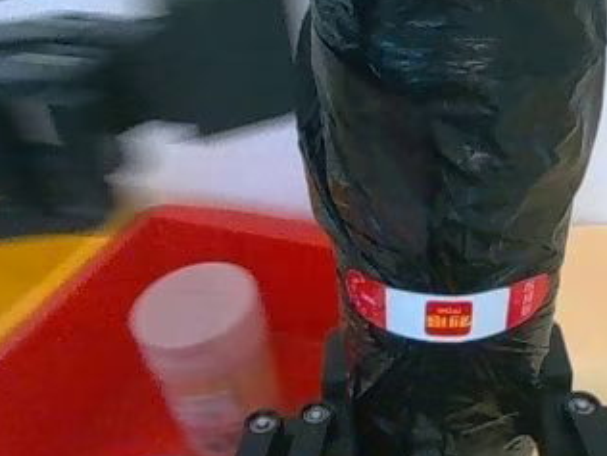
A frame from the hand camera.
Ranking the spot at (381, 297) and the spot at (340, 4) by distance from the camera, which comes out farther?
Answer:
spot at (381, 297)
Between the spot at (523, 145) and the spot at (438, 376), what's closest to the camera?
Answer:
spot at (523, 145)
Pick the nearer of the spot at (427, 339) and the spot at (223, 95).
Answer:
spot at (223, 95)
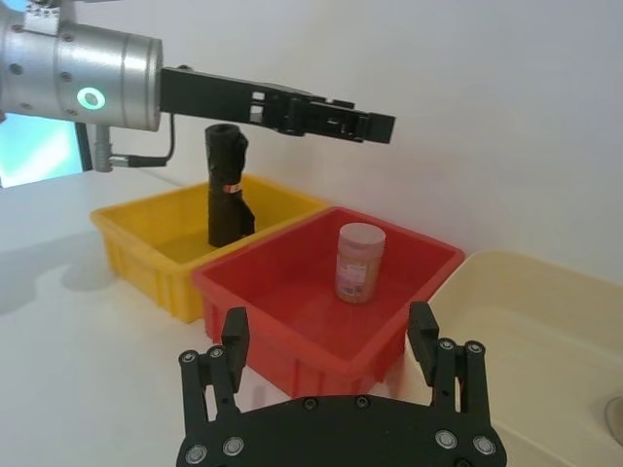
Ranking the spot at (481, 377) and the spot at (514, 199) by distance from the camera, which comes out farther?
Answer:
spot at (514, 199)
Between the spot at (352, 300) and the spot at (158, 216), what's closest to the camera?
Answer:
spot at (352, 300)
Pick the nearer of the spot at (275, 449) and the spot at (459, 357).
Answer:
spot at (275, 449)
